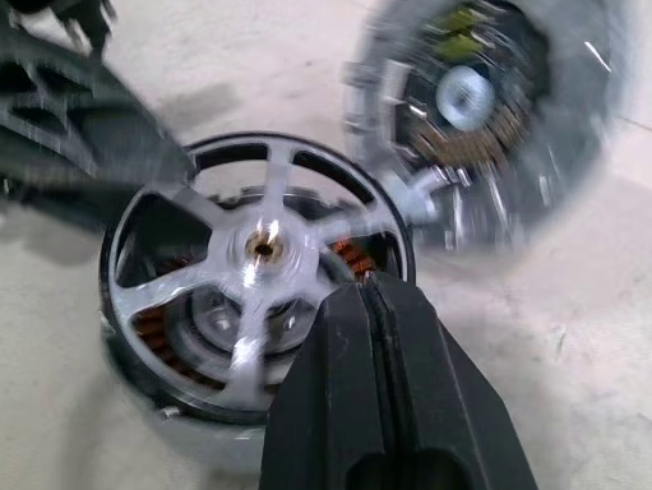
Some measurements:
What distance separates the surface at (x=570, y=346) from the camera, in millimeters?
170 mm.

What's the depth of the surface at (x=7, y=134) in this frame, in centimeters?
8.9 cm.

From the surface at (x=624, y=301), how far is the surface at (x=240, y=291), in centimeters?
14.8 cm.

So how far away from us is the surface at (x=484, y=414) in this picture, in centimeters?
6.4 cm.

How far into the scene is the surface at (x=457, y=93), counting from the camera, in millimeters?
142 mm.

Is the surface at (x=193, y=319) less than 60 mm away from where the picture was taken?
No.

